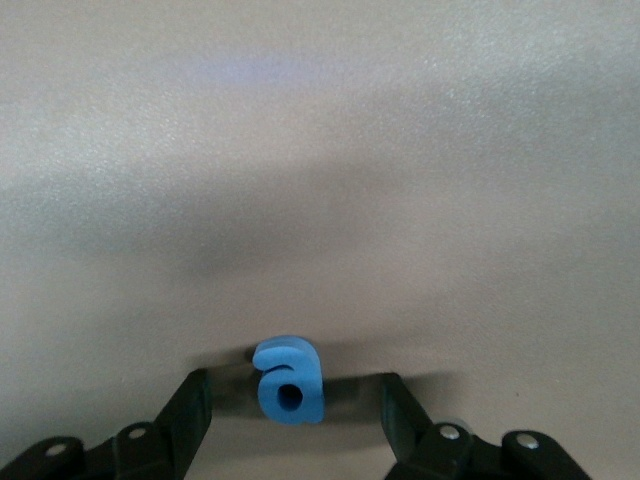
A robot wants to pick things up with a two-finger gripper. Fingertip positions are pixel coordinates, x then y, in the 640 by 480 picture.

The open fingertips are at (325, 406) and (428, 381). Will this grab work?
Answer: No

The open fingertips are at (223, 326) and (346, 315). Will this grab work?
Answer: No

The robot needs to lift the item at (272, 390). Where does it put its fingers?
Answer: [[231, 380], [351, 371]]

